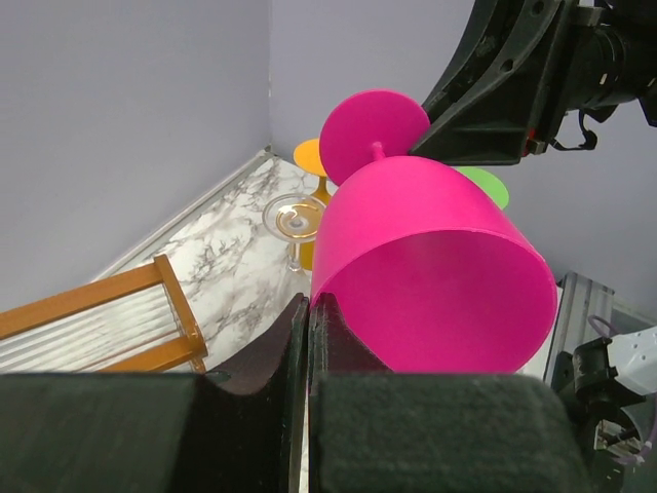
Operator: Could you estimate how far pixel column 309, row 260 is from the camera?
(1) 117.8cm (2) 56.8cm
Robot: 2
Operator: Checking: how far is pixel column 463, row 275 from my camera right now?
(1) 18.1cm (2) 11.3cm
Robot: 1
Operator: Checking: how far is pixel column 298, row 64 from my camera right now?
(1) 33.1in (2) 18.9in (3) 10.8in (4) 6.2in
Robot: 1
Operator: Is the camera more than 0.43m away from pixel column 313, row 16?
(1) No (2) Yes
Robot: 2
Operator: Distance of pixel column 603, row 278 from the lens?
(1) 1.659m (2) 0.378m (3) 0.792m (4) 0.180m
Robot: 3
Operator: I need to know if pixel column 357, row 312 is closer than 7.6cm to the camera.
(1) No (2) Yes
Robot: 1
